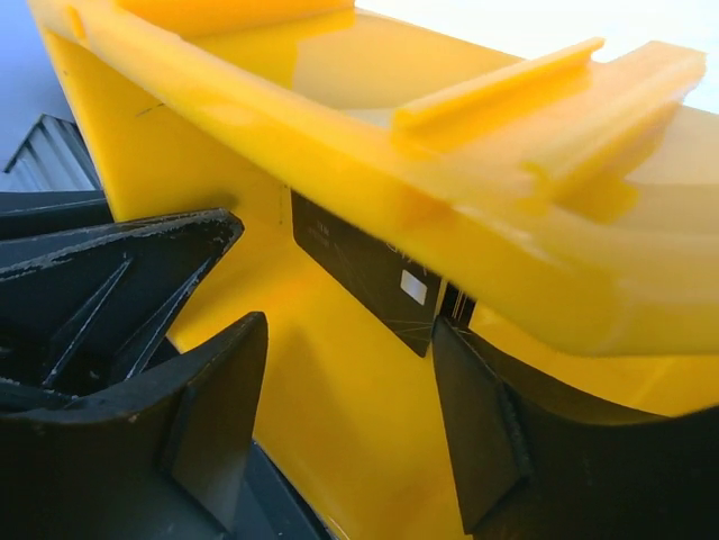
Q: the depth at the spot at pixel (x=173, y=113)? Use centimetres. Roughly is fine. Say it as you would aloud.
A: fourteen centimetres
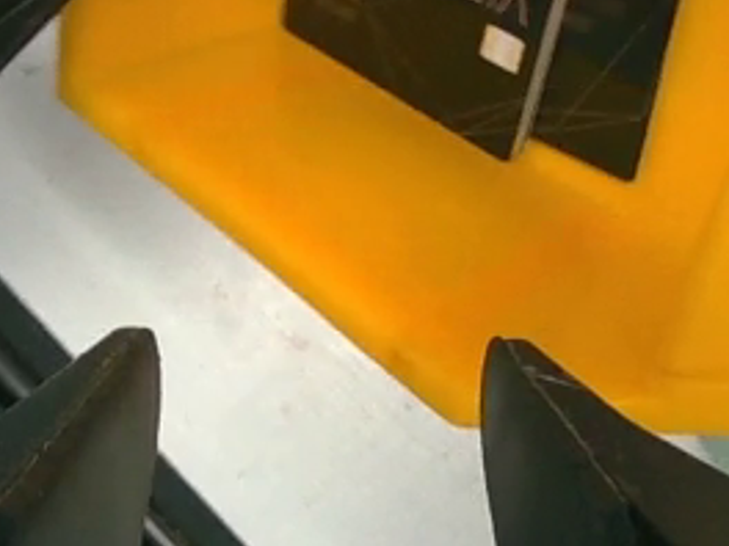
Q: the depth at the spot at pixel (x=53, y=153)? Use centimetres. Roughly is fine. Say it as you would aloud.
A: thirty-nine centimetres
